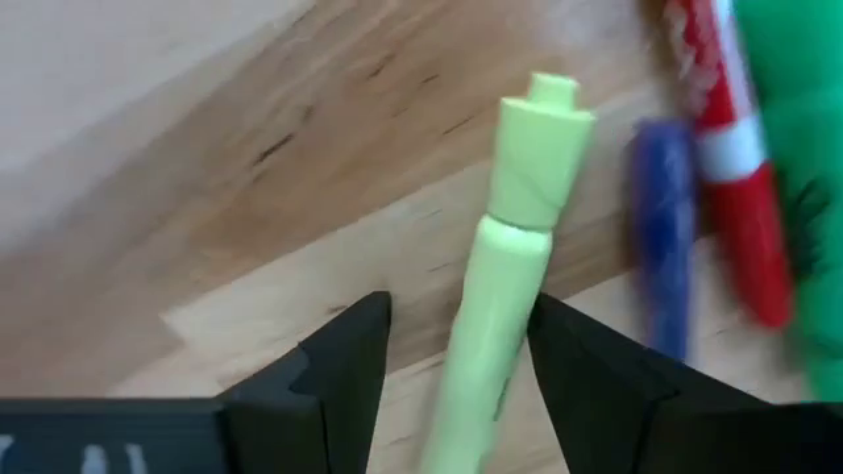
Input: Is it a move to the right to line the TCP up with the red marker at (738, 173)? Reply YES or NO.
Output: YES
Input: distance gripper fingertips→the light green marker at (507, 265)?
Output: around 2.5 cm
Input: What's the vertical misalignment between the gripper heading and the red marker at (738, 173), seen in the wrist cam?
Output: 3.9 cm up
